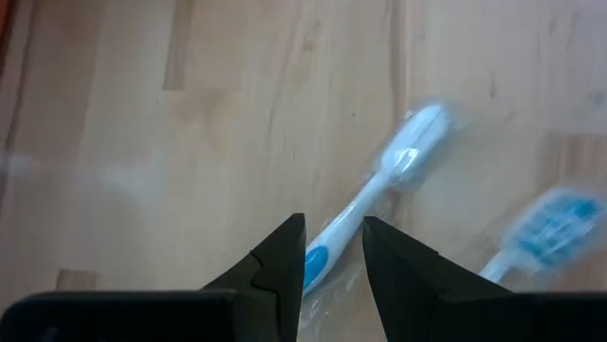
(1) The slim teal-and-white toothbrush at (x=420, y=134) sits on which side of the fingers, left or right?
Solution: The slim teal-and-white toothbrush at (x=420, y=134)? right.
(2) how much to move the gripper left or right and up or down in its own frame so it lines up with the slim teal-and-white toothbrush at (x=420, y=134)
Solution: Shift 0.039m right and 0.026m up.
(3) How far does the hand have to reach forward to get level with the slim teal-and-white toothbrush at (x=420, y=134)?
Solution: The slim teal-and-white toothbrush at (x=420, y=134) is 0.034m ahead.
